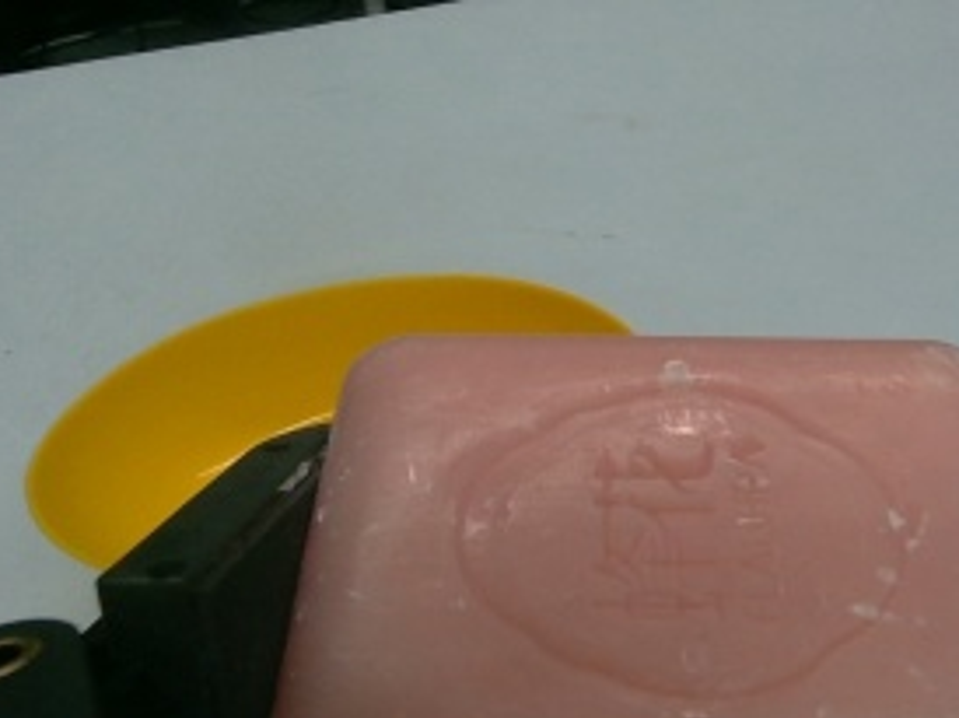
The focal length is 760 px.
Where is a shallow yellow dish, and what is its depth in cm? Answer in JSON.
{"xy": [250, 397], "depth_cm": 18.1}
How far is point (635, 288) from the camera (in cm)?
25.9
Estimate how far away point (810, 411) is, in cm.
7.7
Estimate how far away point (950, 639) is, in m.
0.067
